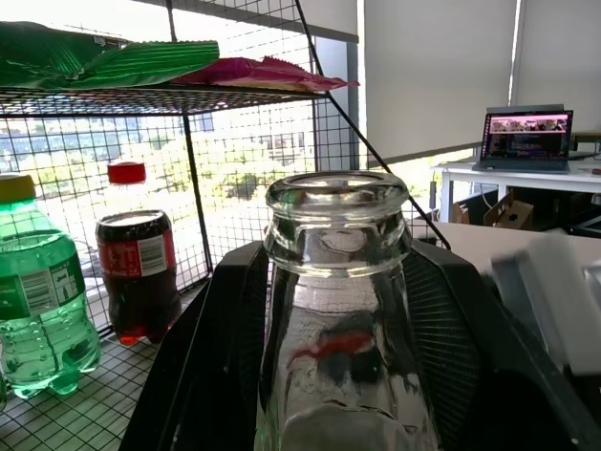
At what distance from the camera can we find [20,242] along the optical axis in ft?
0.83

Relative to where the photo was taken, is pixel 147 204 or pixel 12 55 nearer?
pixel 12 55

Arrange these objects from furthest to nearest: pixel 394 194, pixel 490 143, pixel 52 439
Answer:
pixel 490 143
pixel 52 439
pixel 394 194

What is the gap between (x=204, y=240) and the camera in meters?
0.50

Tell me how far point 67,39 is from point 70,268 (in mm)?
183

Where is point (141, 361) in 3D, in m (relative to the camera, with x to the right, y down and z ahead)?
(-0.135, 0.116, 0.321)

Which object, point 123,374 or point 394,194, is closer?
point 394,194

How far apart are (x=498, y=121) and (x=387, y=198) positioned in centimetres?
151.4

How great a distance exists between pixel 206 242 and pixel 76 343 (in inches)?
9.27

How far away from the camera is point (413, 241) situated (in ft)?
0.29

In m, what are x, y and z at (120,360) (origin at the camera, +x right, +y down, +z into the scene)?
(-0.154, 0.116, 0.323)

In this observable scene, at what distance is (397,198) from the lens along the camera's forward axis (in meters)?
0.07

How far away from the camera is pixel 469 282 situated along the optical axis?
7.1 centimetres

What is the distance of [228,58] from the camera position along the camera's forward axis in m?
0.20

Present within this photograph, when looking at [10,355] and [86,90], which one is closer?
[86,90]

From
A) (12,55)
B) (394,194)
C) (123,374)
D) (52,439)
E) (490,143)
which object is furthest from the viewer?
(490,143)

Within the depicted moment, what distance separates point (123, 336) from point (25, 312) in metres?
0.10

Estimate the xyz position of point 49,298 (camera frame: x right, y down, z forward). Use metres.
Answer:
(-0.175, 0.051, 0.261)

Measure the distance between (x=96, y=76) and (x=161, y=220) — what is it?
0.20 meters

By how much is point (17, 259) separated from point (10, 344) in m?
0.07

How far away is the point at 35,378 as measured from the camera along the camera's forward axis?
273 mm

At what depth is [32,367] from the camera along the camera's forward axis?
0.27 meters

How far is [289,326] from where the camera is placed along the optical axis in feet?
0.26
